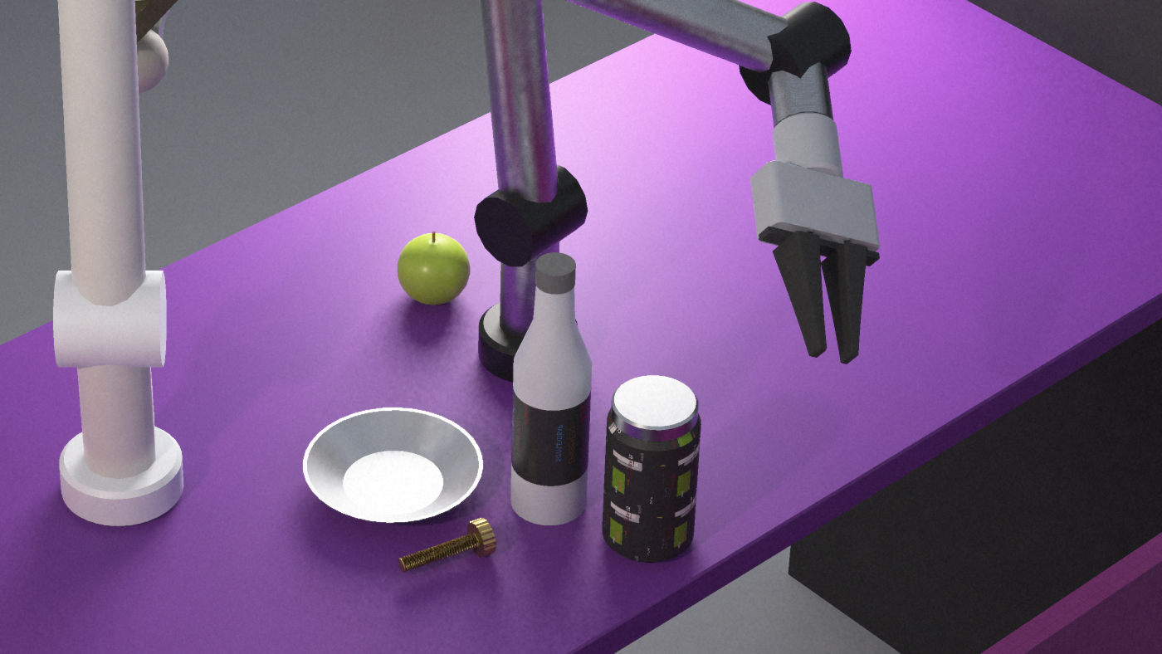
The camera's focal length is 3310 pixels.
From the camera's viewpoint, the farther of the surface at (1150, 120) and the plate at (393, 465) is the surface at (1150, 120).
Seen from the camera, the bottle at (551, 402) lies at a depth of 8 feet.
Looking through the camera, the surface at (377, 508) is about 9 feet away.
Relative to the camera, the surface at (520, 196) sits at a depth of 9 feet.
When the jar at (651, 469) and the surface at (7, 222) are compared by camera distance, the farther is the surface at (7, 222).
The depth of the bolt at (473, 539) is 8 feet.
